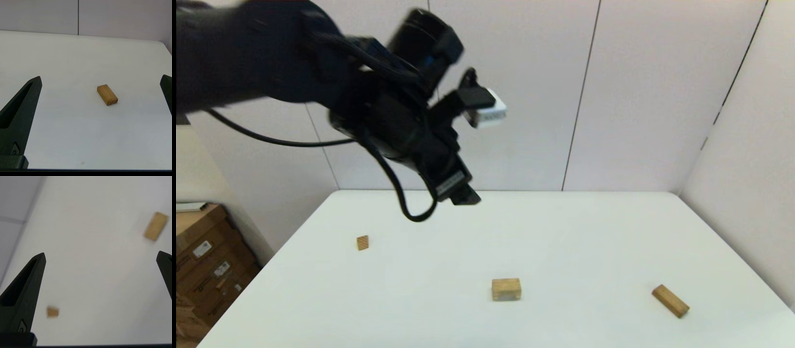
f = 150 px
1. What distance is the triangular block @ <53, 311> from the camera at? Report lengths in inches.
19.7 inches
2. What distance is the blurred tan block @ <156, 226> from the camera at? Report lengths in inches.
13.3 inches
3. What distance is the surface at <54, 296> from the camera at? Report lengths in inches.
19.8 inches
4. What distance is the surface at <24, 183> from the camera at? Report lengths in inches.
17.6 inches
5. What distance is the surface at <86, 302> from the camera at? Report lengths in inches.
18.0 inches
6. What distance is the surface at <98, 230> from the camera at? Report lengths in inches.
16.8 inches
